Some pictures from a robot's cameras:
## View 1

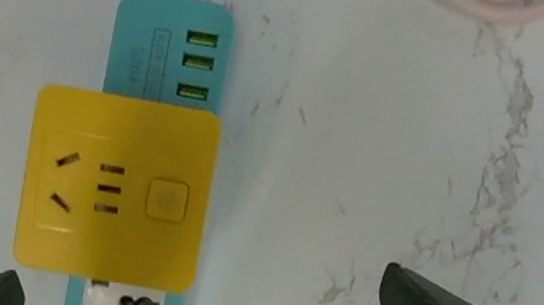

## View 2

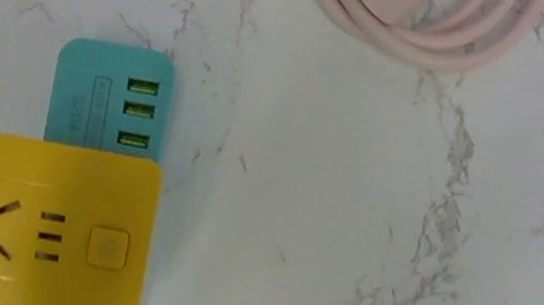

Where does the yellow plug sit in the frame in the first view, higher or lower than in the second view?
Higher
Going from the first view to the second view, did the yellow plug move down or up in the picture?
Down
